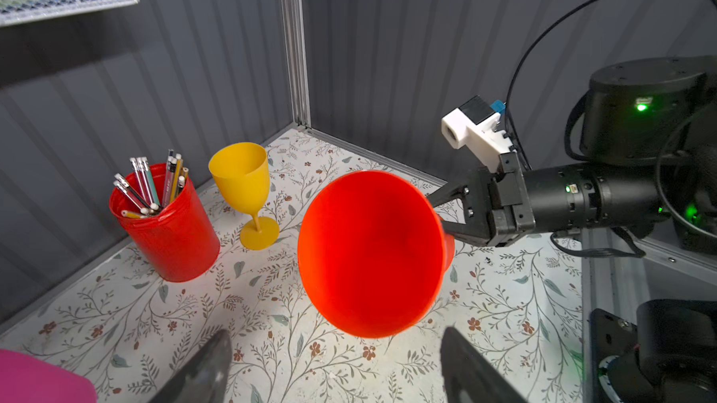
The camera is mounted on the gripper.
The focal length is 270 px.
Question: does the red pencil cup near (174, 237) fall within 0.68 metres of gripper tips
(Y/N)
Answer: Y

